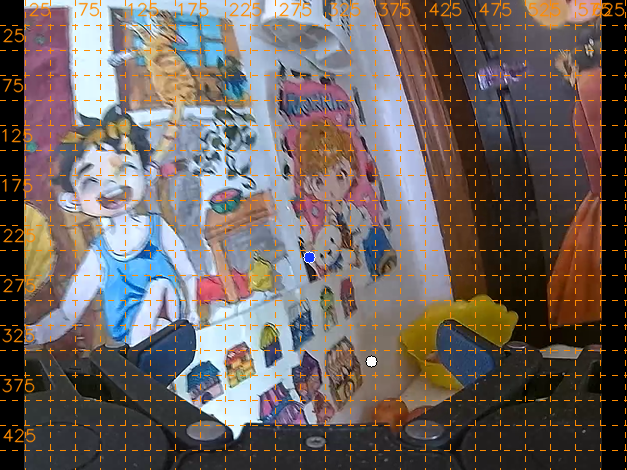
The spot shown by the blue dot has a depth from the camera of 54.5 cm.
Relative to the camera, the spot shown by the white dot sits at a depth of 62.6 cm.
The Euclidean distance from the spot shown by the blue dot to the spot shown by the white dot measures 23.3 cm.
